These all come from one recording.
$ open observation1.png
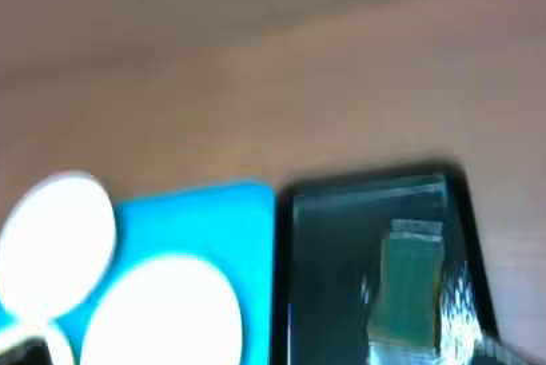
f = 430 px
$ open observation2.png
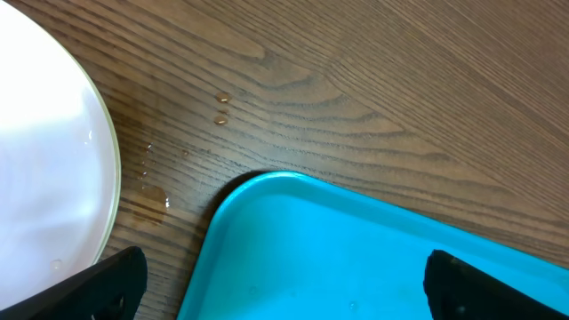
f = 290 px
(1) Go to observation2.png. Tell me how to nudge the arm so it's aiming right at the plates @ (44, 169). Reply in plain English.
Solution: The move is 12.7 centimetres to the left and 0.2 centimetres up.
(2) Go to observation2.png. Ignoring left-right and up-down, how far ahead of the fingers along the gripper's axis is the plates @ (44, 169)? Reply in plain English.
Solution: Around 6.3 centimetres to go.
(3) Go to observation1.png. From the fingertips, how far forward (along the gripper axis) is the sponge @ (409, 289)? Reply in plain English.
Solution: 23.9 centimetres.
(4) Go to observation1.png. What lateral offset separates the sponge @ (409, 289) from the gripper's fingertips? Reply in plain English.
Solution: 13.0 centimetres to the right to line up with the sponge @ (409, 289).
